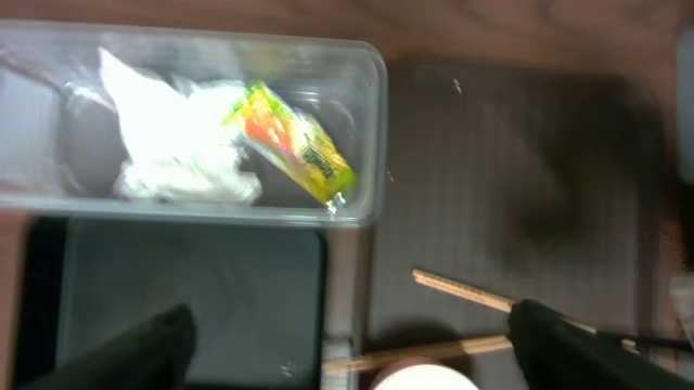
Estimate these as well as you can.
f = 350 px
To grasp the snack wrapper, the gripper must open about 6 cm.
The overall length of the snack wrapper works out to 13 cm.
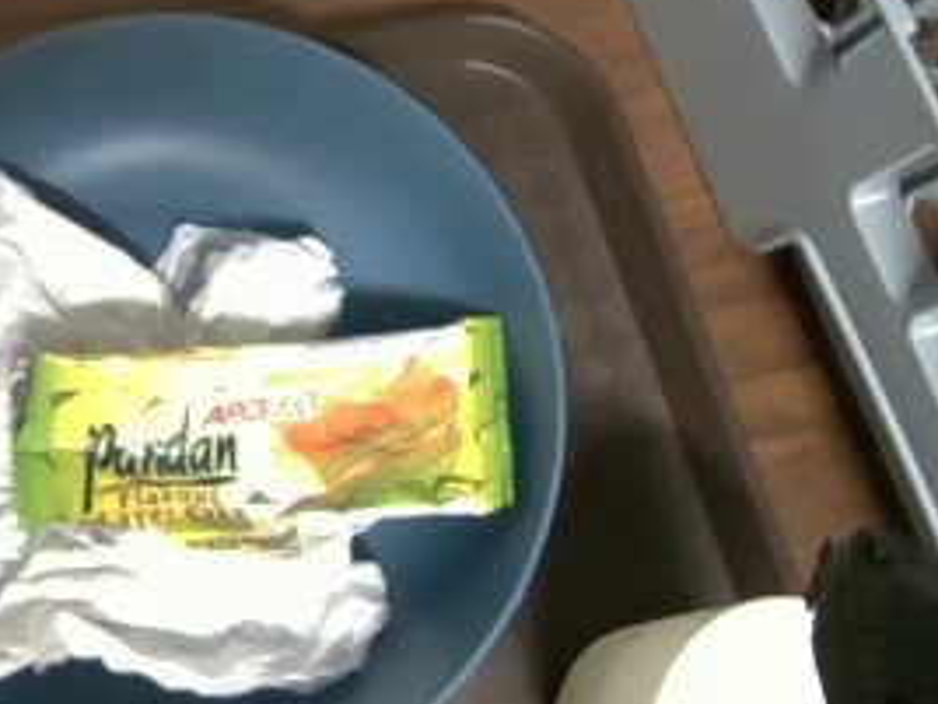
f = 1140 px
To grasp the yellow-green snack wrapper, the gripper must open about 5 cm.
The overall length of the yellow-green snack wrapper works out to 13 cm.
